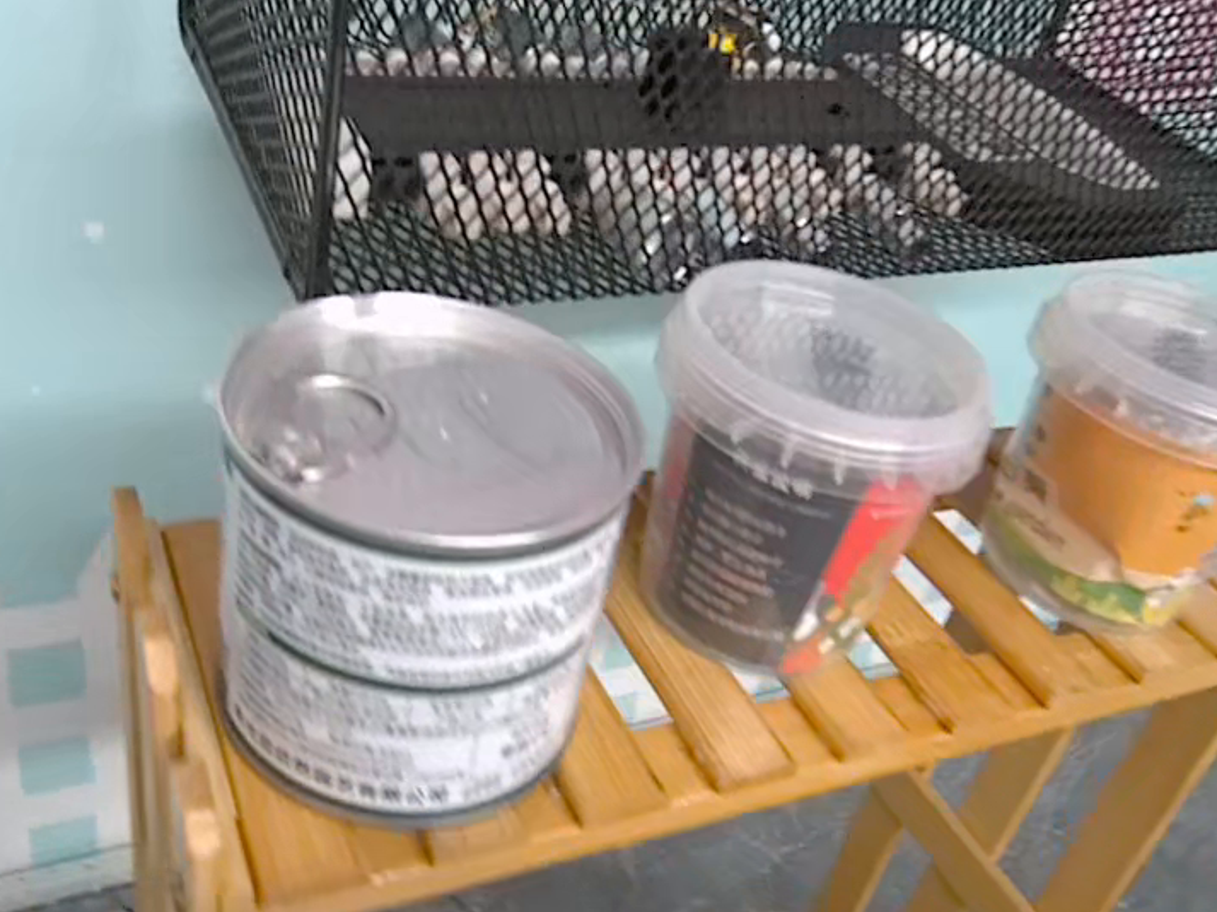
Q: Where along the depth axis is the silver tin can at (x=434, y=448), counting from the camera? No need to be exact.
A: 19 cm
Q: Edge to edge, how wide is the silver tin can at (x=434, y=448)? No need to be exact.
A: 7 cm
